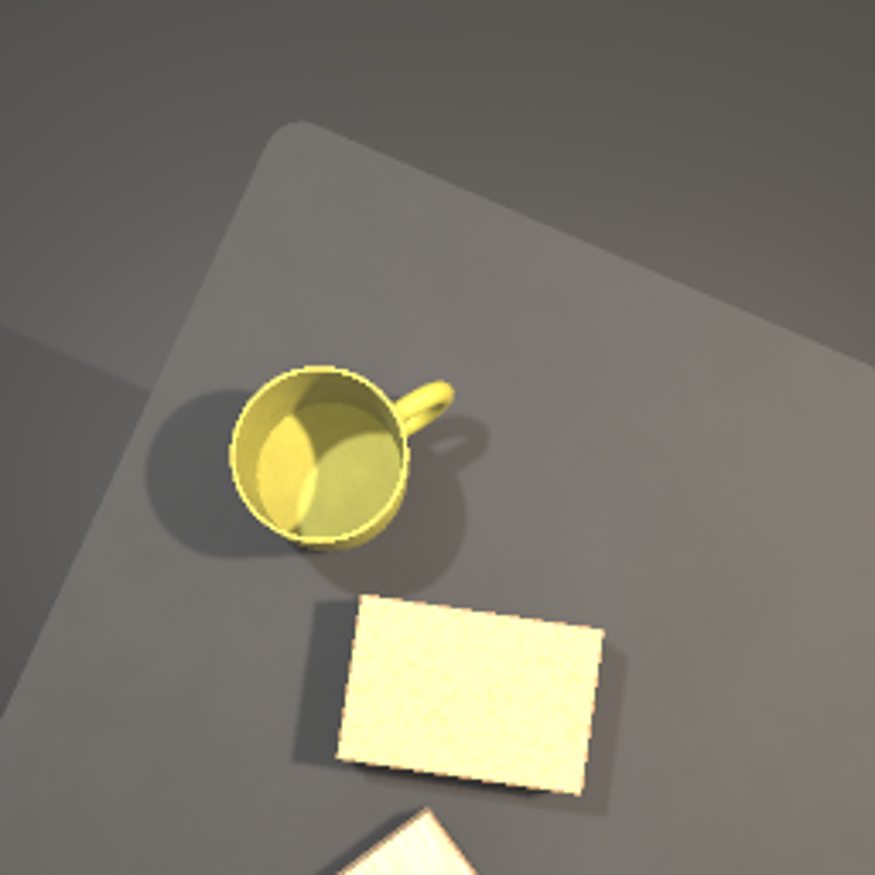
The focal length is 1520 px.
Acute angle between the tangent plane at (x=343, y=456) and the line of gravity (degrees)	90 deg
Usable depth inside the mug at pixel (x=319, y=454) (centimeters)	7 cm
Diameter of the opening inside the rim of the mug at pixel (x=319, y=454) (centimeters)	7 cm
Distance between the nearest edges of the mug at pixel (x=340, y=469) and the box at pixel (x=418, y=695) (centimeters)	2 cm
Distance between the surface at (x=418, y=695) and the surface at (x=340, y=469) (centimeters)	12 cm
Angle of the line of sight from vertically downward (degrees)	8 deg
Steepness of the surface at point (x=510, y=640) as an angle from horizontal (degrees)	0 deg
